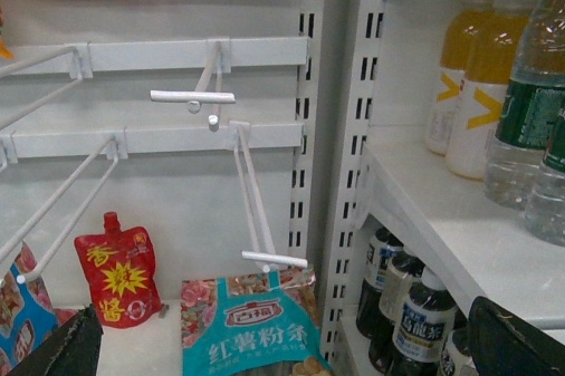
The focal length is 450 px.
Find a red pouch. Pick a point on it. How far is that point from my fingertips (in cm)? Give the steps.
Where the fingertips would meet: at (279, 327), depth ≈ 10.0 cm
Red pouch: at (117, 262), depth ≈ 59.8 cm
Ahead = object depth - fingertip depth = 59.8 - 10.0 = 49.8 cm
Right of the fingertips ≈ -17.2 cm
Down from the fingertips ≈ 2.5 cm
Distance = sqrt(ahead^2 + right^2 + down^2) = sqrt(49.8^2 + (-17.2)^2 + 2.5^2) = 52.7 cm
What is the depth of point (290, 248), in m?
0.679
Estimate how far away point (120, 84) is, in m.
0.519
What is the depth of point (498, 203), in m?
0.431
